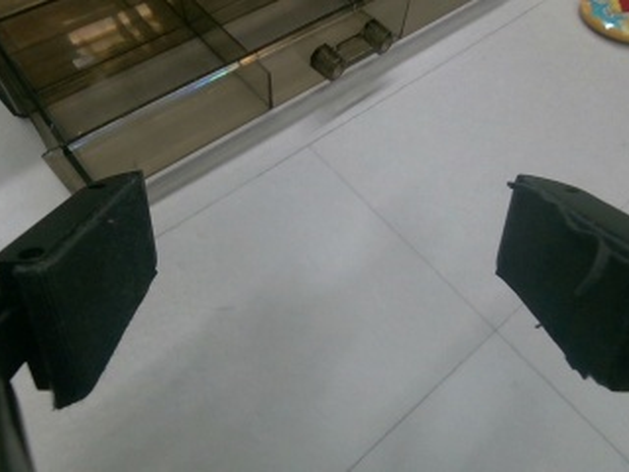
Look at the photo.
### At what distance from the camera does point (46,303) appear?
[A] 5.1 in
[B] 2.4 in
B

### At what distance from the camera does point (578,331) appear?
[A] 4.1 in
[B] 8.2 in
[C] 5.8 in
[D] 3.0 in
D

### At what distance from the camera does point (315,65) appear?
[A] 2.3 in
[B] 6.4 in
[C] 3.8 in
B

### At what distance from the camera does point (107,162) appear?
[A] 1.6 in
[B] 5.4 in
[C] 2.9 in
B

### At what distance from the camera does point (319,419) appear?
[A] 10.1 in
[B] 4.7 in
B

### At what distance from the camera does point (572,339) appear?
[A] 3.0 in
[B] 4.7 in
A

### I'd like the distance from the camera to point (484,231).
[A] 13.0 in
[B] 5.9 in
B

